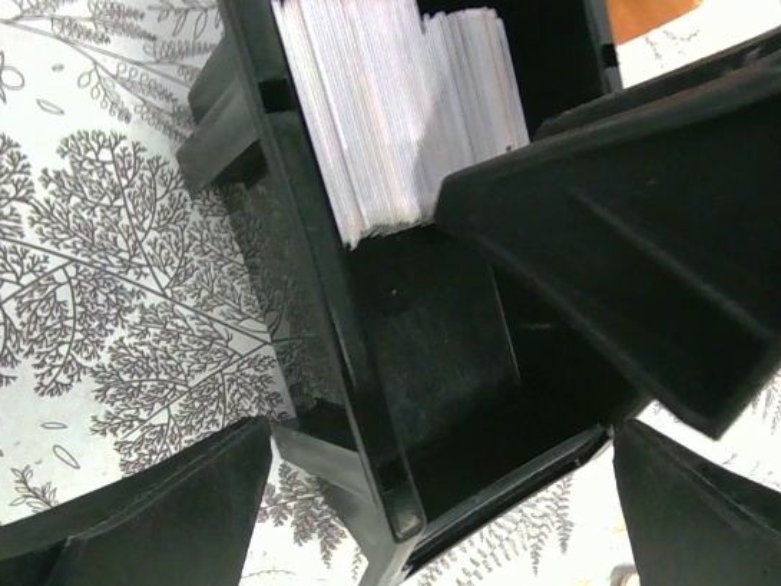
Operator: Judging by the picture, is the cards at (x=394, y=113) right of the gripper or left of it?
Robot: left
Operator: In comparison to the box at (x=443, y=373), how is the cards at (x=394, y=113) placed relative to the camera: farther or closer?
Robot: closer
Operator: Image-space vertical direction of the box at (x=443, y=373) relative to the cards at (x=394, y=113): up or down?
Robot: down
